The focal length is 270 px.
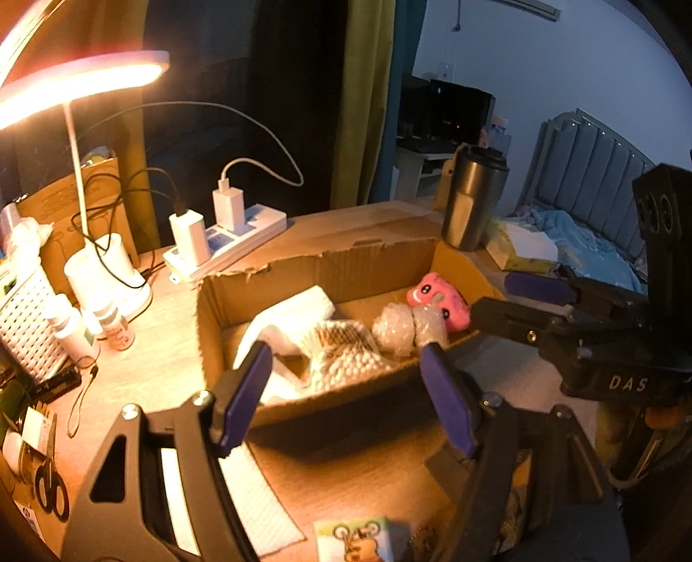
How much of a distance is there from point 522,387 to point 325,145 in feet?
3.166

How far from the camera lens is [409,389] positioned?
8.78 inches

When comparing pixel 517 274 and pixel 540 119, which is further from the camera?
pixel 540 119

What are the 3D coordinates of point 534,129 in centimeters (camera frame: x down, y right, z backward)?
(-109.2, 138.8, -132.4)

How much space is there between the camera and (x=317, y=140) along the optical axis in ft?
2.887

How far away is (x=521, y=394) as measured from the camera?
215mm

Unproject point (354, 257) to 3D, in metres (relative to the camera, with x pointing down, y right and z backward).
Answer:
(-0.022, 0.010, -0.264)

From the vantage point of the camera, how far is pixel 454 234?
40.4 centimetres

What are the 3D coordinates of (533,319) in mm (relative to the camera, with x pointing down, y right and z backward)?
(19, 88, -100)

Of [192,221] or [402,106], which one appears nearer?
[192,221]

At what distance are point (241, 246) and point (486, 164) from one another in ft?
1.190

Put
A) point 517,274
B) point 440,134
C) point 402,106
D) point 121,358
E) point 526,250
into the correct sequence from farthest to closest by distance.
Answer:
point 440,134 > point 402,106 > point 526,250 > point 121,358 > point 517,274

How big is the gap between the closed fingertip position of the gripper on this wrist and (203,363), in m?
0.097

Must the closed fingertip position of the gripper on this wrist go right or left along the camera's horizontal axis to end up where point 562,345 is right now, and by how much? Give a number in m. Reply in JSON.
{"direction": "right", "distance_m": 0.091}

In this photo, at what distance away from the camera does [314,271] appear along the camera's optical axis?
25.4cm

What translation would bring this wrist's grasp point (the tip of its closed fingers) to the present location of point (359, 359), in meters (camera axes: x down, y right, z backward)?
(0.023, 0.011, -0.056)

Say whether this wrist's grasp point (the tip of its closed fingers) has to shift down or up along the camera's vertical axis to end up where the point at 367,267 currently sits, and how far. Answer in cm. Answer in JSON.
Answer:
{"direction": "up", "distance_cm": 4.7}

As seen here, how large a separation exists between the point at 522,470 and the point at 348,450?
165 mm

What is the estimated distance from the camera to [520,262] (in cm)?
35.9

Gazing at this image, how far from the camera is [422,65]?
1408mm

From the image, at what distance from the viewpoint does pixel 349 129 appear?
782mm

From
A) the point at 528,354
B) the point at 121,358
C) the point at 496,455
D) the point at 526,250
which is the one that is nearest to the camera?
the point at 496,455

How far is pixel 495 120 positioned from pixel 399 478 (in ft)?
1.809

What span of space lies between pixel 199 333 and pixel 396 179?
46.52 inches

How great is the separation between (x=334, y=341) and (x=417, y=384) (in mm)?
95

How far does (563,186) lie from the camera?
4.510 feet
